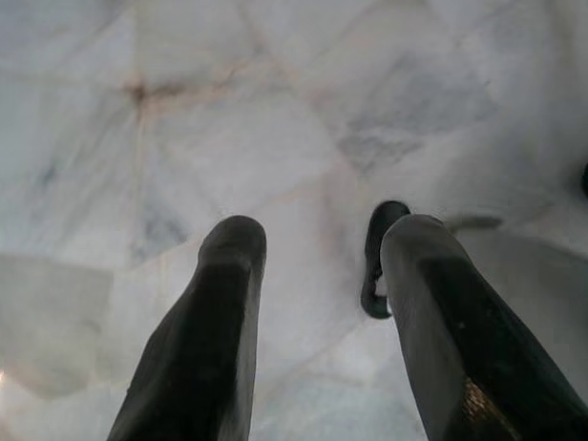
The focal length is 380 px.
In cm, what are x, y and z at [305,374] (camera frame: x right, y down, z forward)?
(2.0, 25.3, 62.7)

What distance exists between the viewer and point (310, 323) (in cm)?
62.0

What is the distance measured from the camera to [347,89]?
60.3cm

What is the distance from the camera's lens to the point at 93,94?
634 mm

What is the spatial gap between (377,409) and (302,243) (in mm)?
289

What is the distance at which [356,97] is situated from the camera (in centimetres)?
60.2

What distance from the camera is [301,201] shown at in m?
0.617

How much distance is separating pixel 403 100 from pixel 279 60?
20.4cm

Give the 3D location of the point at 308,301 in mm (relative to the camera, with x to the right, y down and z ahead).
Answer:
(24, 130, 619)

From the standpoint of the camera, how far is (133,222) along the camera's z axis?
640 mm

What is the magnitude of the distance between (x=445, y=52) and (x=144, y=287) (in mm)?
609

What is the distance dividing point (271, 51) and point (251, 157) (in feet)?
0.560

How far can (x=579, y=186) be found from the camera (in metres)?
0.582

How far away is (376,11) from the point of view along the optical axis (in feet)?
1.944

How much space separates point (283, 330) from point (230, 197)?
23.4 cm

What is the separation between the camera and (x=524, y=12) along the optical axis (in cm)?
58.0

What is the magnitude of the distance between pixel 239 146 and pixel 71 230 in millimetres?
320

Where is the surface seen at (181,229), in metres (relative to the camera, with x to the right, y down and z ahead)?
(-0.184, 0.015, 0.633)
